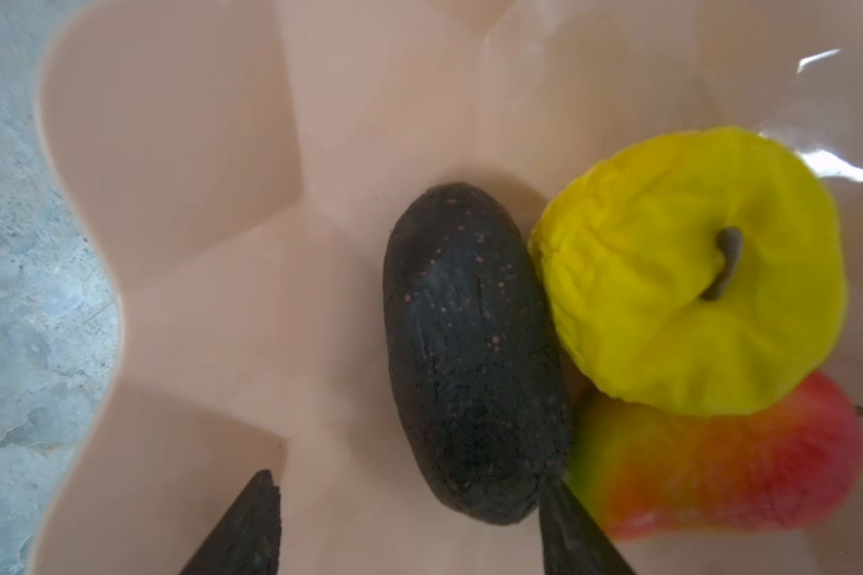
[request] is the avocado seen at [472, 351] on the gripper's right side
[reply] Yes.
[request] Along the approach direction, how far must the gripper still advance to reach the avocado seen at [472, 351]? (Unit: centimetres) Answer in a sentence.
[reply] For the fingertips to be even with the avocado seen at [472, 351], the arm must advance 1.9 cm.
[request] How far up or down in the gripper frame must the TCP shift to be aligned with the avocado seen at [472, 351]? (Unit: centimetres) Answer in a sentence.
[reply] For the arm to point straight at the avocado seen at [472, 351], its up/down shift in the tool frame is 2.2 cm up.
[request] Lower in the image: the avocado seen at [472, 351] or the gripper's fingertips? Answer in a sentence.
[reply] In the image, the gripper's fingertips appear lower than the avocado seen at [472, 351].
